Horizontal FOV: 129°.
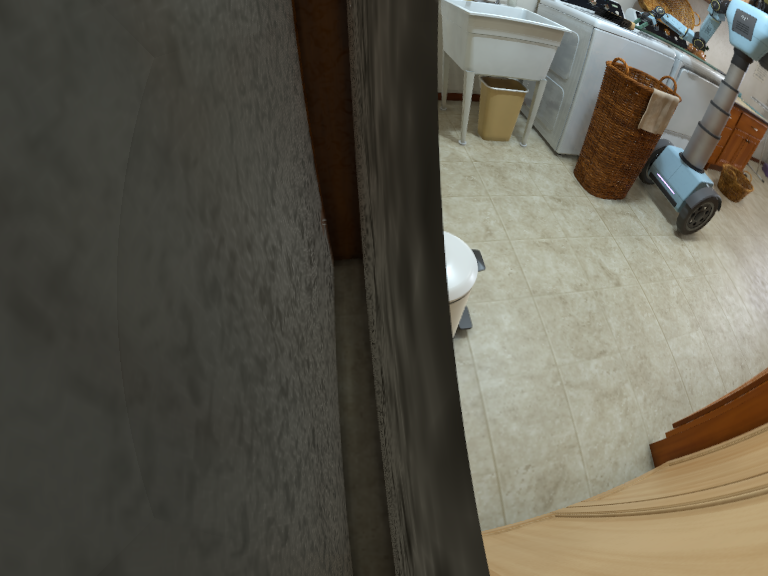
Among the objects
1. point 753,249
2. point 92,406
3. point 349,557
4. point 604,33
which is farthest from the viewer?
point 753,249

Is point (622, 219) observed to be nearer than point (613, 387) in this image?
No

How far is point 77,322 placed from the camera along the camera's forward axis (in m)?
0.095

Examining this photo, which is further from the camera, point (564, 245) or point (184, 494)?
point (564, 245)

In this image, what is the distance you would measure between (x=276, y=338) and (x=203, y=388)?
206 mm

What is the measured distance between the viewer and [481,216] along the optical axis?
1.501 meters

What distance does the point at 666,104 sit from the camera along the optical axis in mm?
1045

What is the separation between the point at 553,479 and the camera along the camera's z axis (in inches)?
33.68

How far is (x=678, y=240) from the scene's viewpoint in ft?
4.800

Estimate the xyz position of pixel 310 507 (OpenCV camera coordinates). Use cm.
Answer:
(-11.2, 33.4, 43.5)

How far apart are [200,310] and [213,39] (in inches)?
9.04

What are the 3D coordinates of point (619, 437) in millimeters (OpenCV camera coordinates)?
(822, 522, 908)

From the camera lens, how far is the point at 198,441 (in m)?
0.178

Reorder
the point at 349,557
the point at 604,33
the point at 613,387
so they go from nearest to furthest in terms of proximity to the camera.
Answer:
the point at 349,557, the point at 613,387, the point at 604,33

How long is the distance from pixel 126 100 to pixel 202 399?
0.611 feet

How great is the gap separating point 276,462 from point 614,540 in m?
0.484

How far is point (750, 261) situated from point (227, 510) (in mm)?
2997

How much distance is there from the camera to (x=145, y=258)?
148 millimetres

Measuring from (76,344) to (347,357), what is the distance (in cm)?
104.2

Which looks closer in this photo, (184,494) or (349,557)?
(184,494)

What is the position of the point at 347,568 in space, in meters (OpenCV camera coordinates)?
(-0.092, 0.706, 0.650)

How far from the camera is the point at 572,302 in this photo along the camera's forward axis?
123.0 cm

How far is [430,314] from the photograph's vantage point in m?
0.026
